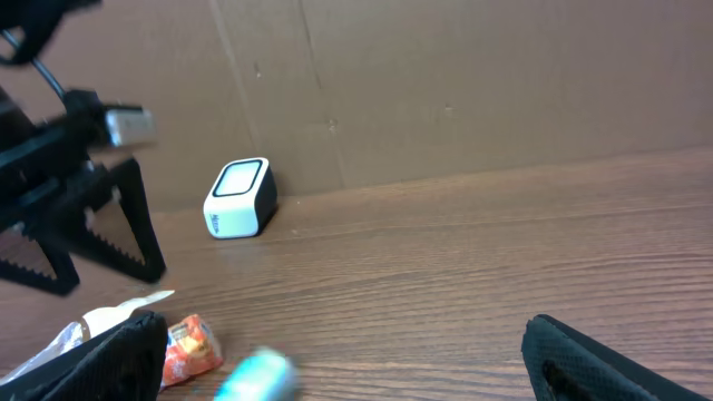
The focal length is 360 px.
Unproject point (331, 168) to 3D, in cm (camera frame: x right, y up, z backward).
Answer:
(-4.0, 5.5, -65.8)

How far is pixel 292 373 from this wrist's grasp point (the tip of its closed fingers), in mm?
256

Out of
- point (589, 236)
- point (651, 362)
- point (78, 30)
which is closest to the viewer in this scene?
point (651, 362)

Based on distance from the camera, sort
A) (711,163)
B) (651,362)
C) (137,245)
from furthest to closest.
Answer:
(711,163)
(651,362)
(137,245)

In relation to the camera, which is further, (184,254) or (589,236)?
(184,254)

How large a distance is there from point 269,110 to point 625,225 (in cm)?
53.8

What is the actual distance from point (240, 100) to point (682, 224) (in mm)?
634

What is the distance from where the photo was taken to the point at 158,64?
622mm

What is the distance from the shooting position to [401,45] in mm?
543

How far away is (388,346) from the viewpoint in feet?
1.051

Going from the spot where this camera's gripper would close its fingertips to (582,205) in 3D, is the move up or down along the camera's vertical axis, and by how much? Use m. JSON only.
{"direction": "up", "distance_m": 0.027}

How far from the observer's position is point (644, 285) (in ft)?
1.057

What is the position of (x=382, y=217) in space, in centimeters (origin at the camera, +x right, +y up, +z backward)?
(4.3, -2.7, -53.4)

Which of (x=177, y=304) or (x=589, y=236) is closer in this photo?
(x=589, y=236)

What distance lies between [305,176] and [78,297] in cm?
38.9

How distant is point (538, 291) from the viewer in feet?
1.124

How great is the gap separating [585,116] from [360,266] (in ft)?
1.361

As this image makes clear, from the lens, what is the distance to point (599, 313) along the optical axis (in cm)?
30.5

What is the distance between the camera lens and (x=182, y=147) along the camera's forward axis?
69.3 centimetres

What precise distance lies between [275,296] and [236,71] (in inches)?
15.42

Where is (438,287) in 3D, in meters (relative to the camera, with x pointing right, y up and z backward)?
(0.088, -0.092, -0.376)

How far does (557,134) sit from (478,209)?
19.8 centimetres

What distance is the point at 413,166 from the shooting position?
0.628 metres

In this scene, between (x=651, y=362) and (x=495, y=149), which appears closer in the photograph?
(x=651, y=362)

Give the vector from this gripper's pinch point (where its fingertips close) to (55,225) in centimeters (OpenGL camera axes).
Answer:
(-14.9, 2.2, -8.5)

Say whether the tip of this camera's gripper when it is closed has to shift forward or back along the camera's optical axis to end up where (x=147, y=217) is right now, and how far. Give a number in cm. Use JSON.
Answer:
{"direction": "forward", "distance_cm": 13.9}

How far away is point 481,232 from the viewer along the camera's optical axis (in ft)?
1.476
